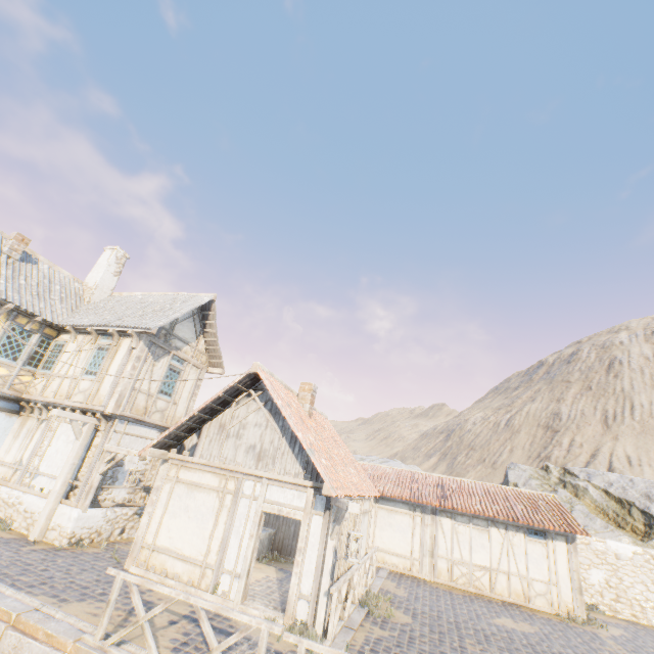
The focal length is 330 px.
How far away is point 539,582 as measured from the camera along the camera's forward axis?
13.5 metres

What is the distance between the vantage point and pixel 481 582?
45.7 ft

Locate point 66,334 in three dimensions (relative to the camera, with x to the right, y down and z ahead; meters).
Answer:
(-10.89, 0.32, 13.69)

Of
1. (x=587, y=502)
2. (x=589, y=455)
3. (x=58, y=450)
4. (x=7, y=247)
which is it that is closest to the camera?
(x=58, y=450)

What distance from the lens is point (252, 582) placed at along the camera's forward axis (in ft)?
33.0

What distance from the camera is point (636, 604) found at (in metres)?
14.6

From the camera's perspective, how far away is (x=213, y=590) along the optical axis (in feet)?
27.3

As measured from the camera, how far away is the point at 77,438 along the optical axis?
11.2m

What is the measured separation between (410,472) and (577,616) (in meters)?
8.42

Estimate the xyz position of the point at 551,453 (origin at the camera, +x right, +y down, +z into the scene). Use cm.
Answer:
(3050, 1716, 4447)

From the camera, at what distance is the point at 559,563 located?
13.6 meters

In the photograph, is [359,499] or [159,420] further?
[159,420]

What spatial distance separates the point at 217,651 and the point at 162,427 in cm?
1025

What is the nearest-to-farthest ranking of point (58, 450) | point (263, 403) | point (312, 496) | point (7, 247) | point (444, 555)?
1. point (312, 496)
2. point (263, 403)
3. point (58, 450)
4. point (7, 247)
5. point (444, 555)

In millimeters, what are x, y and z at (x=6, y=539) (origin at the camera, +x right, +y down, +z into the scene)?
(-9529, 6307, 9727)

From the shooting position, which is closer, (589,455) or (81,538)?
(81,538)

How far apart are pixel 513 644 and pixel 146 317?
52.9 ft

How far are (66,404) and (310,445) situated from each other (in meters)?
9.52

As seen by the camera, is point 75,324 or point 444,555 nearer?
point 75,324

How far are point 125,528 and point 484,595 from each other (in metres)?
14.6

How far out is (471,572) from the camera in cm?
1416

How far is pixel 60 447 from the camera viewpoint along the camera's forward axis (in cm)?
1191

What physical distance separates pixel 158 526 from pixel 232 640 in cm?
578
